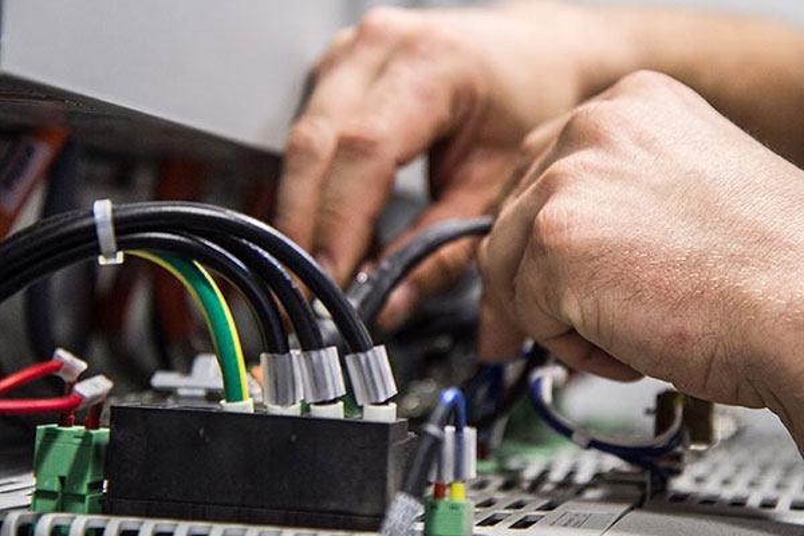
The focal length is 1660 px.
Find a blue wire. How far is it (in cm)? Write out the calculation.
Position in the image: (605, 445)
Endpoints: (531, 399), (666, 473)
Apparent size = √((666 - 531)² + (473 - 399)²) = 154 px
Real size ≈ 4.8 cm
Distance from the camera = focal length · real size / apparent size = 1660 · 4.8 / 154 = 51.7 cm
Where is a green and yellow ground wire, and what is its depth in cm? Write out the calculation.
Position in the image: (212, 318)
Endpoints: (177, 257), (248, 398)
Apparent size = √((248 - 177)² + (398 - 257)²) = 158 px
Real size ≈ 4.0 cm
Distance from the camera = focal length · real size / apparent size = 1660 · 4.0 / 158 = 42.0 cm
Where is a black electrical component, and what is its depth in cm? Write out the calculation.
Position in the image: (252, 466)
Endpoints: (107, 461), (402, 475)
Apparent size = √((402 - 107)² + (475 - 461)²) = 295 px
Real size ≈ 7.2 cm
Distance from the camera = focal length · real size / apparent size = 1660 · 7.2 / 295 = 40.5 cm
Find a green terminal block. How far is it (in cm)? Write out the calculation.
Position in the image: (69, 469)
Endpoints: (63, 511), (75, 426)
Apparent size = √((75 - 63)² + (511 - 426)²) = 86 px
Real size ≈ 2.1 cm
Distance from the camera = focal length · real size / apparent size = 1660 · 2.1 / 86 = 40.5 cm
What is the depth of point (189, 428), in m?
0.408
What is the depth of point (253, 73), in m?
0.592
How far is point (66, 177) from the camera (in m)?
0.560
